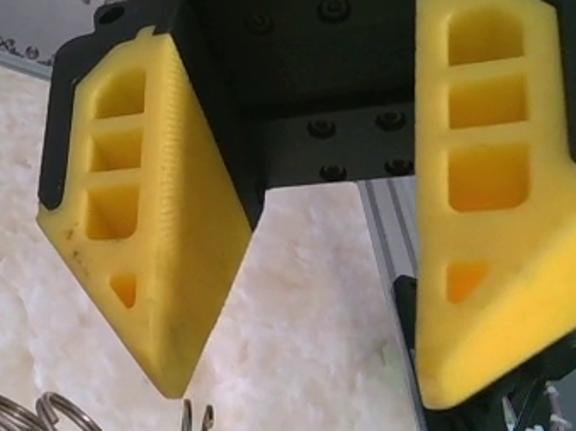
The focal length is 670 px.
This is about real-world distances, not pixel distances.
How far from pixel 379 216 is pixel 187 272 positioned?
0.569 m

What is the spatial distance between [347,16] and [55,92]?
2.43 inches

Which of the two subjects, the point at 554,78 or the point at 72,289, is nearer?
the point at 554,78

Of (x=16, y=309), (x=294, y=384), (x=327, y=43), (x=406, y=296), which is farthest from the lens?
(x=406, y=296)

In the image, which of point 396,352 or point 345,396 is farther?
point 396,352

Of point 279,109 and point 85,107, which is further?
point 279,109

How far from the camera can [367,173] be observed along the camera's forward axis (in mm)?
171

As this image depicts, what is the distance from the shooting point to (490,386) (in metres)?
0.514

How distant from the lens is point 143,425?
0.397 metres

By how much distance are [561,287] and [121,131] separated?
0.076 meters

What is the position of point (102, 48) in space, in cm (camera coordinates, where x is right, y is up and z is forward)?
(-3.6, 3.3, 12.9)

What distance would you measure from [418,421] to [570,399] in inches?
7.05

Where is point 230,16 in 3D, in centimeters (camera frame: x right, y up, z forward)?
(-1.3, 4.3, 14.4)

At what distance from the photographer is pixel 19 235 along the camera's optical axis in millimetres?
450

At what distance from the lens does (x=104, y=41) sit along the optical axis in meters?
0.130

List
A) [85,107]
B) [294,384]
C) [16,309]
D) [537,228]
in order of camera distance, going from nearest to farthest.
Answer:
[537,228] → [85,107] → [16,309] → [294,384]

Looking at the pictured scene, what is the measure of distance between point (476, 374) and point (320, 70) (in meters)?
0.080

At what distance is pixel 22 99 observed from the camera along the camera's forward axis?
550 mm

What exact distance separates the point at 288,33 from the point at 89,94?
0.151 ft

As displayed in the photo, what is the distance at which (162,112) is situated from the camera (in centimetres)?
11.9

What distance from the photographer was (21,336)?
1.299 feet

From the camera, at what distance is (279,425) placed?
447mm

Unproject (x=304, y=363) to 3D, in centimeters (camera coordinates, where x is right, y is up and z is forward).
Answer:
(1.2, -11.0, 49.7)
